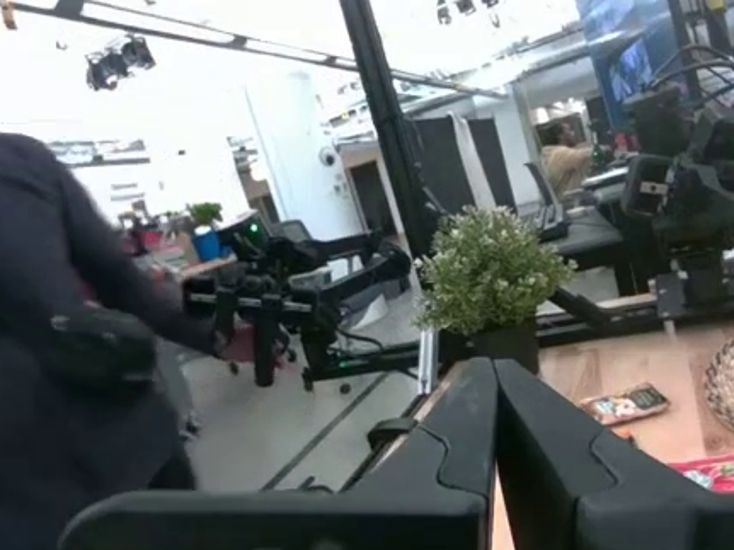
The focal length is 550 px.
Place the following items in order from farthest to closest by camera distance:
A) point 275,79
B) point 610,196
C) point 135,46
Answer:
point 275,79
point 135,46
point 610,196

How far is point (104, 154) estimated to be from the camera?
419.1 cm

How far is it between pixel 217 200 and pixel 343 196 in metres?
1.049

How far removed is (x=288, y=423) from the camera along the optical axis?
308.6cm

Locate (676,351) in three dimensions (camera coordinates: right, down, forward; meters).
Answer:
(0.358, 0.089, 0.596)

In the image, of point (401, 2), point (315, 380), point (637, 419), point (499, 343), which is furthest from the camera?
point (401, 2)

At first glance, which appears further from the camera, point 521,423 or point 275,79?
point 275,79

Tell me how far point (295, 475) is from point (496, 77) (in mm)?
4082

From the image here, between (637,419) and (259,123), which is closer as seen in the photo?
(637,419)

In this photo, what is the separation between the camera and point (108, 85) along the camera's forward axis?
4230 mm

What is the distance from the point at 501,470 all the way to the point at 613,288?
3.632ft

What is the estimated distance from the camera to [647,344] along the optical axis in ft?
2.115

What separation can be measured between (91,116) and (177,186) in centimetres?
71.8

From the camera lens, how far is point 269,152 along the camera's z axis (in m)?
4.654

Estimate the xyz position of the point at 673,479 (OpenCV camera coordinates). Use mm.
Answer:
(34, 23, 58)

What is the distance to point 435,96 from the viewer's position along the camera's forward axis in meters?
5.348

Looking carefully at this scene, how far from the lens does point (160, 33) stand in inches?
155.57

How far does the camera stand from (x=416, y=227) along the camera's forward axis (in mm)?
772

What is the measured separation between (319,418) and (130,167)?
246.0cm

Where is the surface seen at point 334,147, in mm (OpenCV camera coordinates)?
(-258, -1099, 4866)

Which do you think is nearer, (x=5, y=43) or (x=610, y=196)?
(x=610, y=196)

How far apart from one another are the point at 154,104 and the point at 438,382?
4.204 meters

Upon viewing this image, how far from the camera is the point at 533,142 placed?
5029mm
